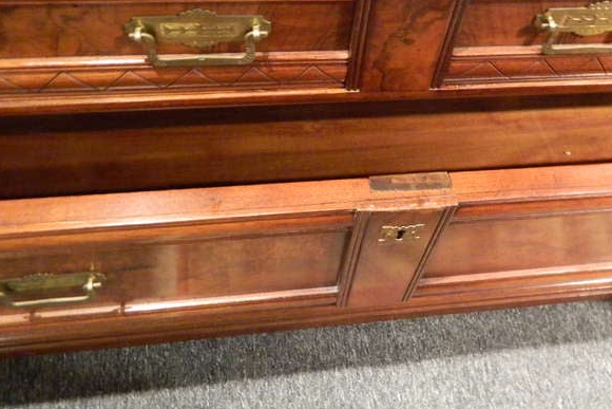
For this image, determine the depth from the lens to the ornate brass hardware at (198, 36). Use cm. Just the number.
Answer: 65.1
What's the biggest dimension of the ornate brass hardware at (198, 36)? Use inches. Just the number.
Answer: 4.5
